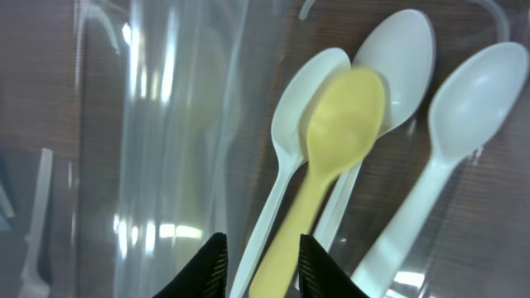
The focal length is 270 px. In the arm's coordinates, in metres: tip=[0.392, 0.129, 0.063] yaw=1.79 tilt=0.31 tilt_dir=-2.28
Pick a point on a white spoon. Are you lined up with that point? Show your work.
White spoon: at (477, 94)
Where the gripper would land: (285, 183)
Offset right in the picture: about 0.092 m
Offset up in the picture: about 0.054 m
Picture right, in the arm's axes = (cos(yaw), sin(yaw)) = (cos(1.79), sin(1.79)) = (-0.217, 0.976)
Picture up, in the arm's axes = (-sin(yaw), cos(yaw)) = (-0.976, -0.217)
Move = offset right * picture right + offset up * picture up = 0.092 * (-0.217, 0.976) + 0.054 * (-0.976, -0.217) = (-0.073, 0.078) m
Target = tip + move = (0.392, 0.129) + (-0.073, 0.078) = (0.319, 0.207) m
Distance to move = sqrt((-0.073)^2 + 0.078^2) = 0.107 m
Lined up (within 0.02 m)? 0.107 >= 0.02, so no
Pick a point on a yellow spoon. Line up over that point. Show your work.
Yellow spoon: at (346, 117)
Where the gripper would land: (285, 183)
Offset right in the picture: about 0.031 m
Offset up in the picture: about 0.043 m
Picture right, in the arm's axes = (cos(yaw), sin(yaw)) = (cos(1.79), sin(1.79)) = (-0.217, 0.976)
Picture up, in the arm's axes = (-sin(yaw), cos(yaw)) = (-0.976, -0.217)
Move = offset right * picture right + offset up * picture up = 0.031 * (-0.217, 0.976) + 0.043 * (-0.976, -0.217) = (-0.049, 0.021) m
Target = tip + move = (0.392, 0.129) + (-0.049, 0.021) = (0.343, 0.150) m
Distance to move = sqrt((-0.049)^2 + 0.021^2) = 0.053 m
Already lined up (within 0.02 m)? 0.053 >= 0.02, so no
